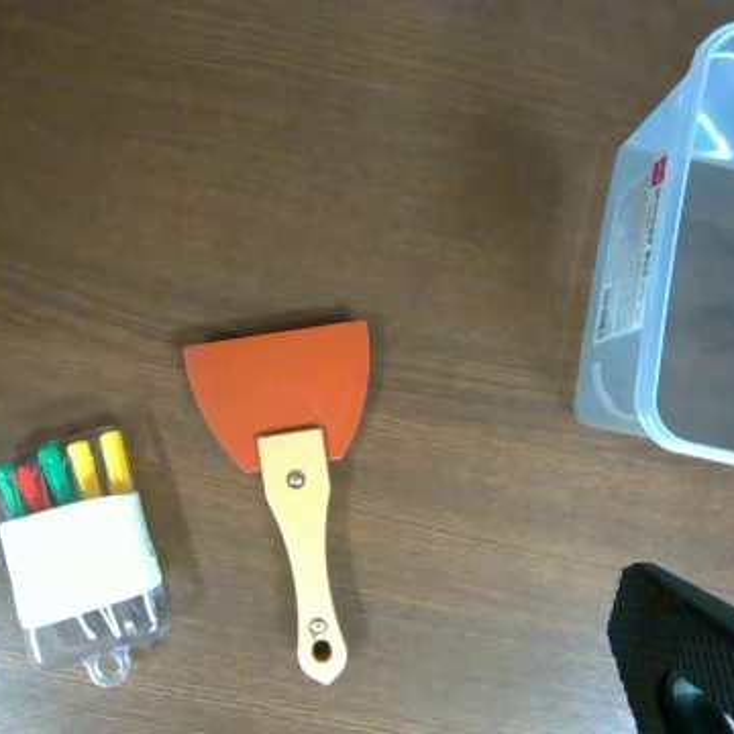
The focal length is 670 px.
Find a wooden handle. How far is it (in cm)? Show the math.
Location: (294, 465)
Edges: (288, 432), (330, 681)
Size in pixels = sqrt((330 - 288)^2 + (681 - 432)^2) = 253 px
Actual size ≈ 12.8 cm
Distance = focal length * actual size / size in pixels = 670 * 12.8 / 253 = 33.9 cm
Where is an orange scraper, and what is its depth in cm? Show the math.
Location: (282, 384)
Edges: (274, 333), (327, 683)
Size in pixels = sqrt((327 - 274)^2 + (683 - 333)^2) = 354 px
Actual size ≈ 18.2 cm
Distance = focal length * actual size / size in pixels = 670 * 18.2 / 354 = 34.4 cm
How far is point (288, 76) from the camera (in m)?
0.382
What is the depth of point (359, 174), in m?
0.376
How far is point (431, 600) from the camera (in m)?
0.353
